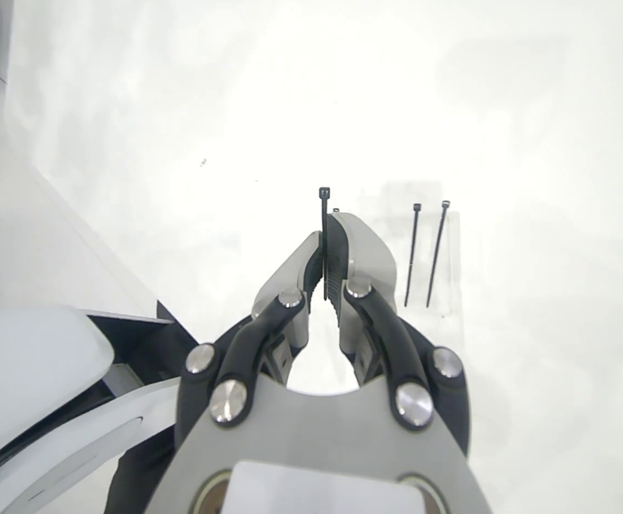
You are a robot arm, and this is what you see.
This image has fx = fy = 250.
> What's the depth of the white table at 280,95 in this frame? Round it. Answer in a sentence.
The range from the camera to the white table at 280,95 is 9 inches.
> How far off is pixel 92,166 from whoever took this picture? Round it. Answer in a sentence.
Measured from the camera, pixel 92,166 is 14 inches away.
> What distance is pixel 366,317 from the camera at? Round it. Answer in a sentence.
Measured from the camera, pixel 366,317 is 3 inches away.
> How far is the white table at 280,95 to pixel 589,105? Round it. Answer in a sentence.
The direct distance between the white table at 280,95 and pixel 589,105 works out to 9 inches.
> How far away from the viewer does pixel 519,413 sit? Round it. Answer in a sentence.
The camera sees pixel 519,413 at a depth of 8 inches.
